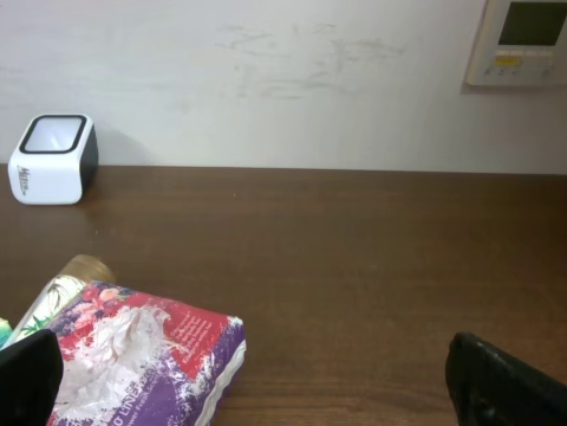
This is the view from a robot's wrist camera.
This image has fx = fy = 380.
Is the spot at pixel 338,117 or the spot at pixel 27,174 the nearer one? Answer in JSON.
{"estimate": "spot at pixel 27,174"}

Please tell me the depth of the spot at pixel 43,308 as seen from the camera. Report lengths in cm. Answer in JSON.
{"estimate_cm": 26.1}

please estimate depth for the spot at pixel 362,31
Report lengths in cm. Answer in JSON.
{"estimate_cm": 55.0}

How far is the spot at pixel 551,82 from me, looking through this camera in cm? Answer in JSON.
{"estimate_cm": 61.6}

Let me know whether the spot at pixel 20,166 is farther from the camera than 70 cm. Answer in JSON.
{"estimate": false}

